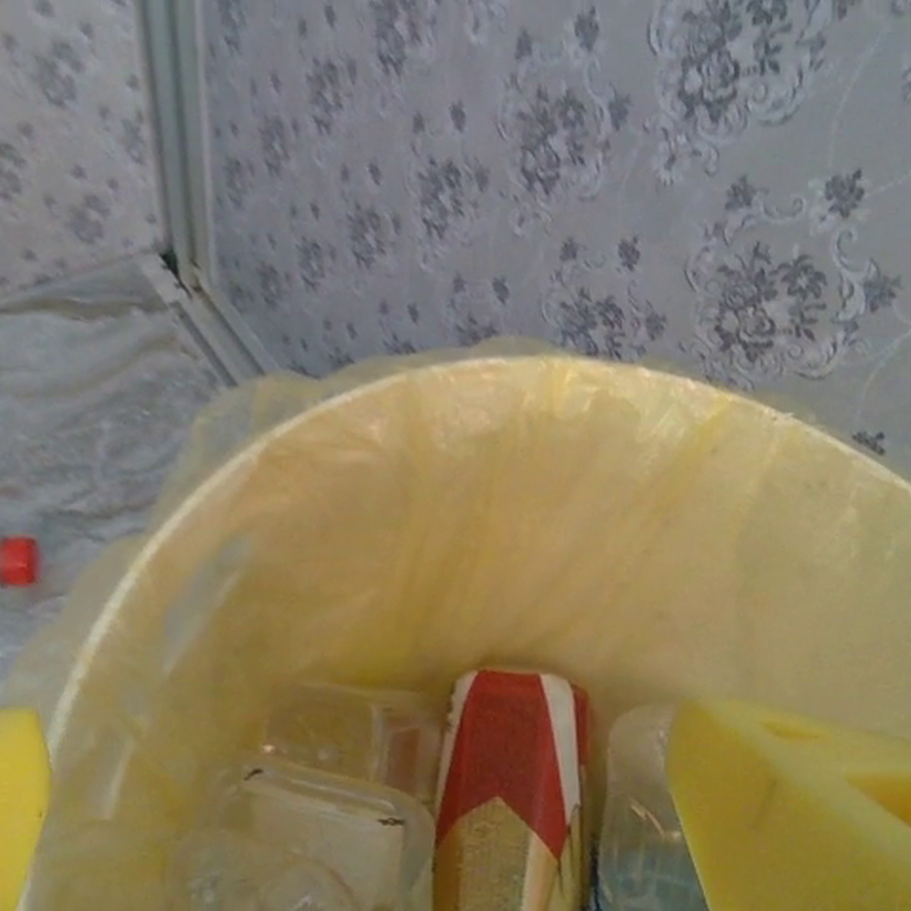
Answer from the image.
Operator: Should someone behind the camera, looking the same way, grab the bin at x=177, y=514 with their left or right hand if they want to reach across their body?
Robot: right
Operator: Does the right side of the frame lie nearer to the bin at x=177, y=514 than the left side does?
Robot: no
